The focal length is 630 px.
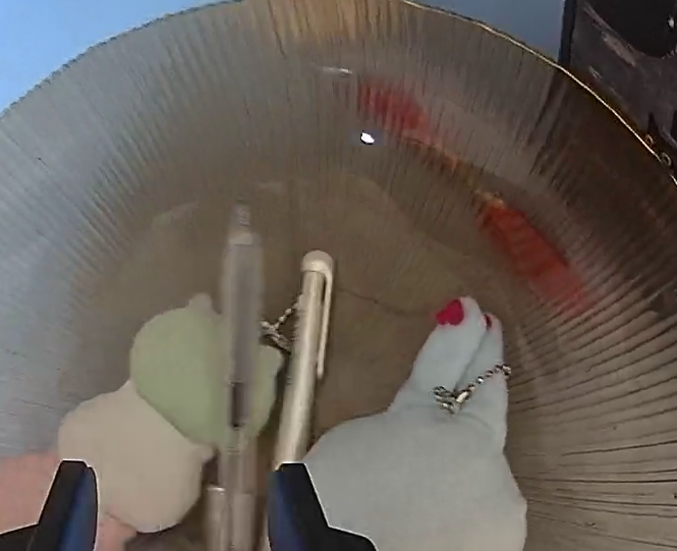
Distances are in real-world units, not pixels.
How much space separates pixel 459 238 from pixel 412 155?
37 millimetres

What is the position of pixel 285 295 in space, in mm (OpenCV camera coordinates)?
(-19, 7, 226)

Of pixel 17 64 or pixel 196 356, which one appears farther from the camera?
pixel 17 64

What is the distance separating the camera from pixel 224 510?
186 mm

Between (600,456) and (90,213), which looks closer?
(600,456)

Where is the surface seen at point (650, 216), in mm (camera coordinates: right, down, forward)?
(92, -18, 166)

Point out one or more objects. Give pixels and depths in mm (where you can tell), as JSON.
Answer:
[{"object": "clear-barrelled pen", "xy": [238, 409]}, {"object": "cream pen", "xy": [302, 369], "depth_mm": 208}, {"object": "white plush chicken", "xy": [425, 481], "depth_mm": 166}]

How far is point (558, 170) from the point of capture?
0.198 meters

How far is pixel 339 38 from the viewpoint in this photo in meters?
0.206

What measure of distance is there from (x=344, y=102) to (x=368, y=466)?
13.0 centimetres

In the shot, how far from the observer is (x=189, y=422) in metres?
0.190

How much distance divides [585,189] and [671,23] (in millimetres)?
77

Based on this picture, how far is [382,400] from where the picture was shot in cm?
21.0

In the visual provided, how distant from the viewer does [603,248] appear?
0.193 metres

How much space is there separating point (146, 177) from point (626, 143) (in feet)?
0.537

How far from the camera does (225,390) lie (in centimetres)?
19.2

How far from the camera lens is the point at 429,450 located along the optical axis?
17.3cm

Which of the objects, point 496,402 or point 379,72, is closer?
point 496,402
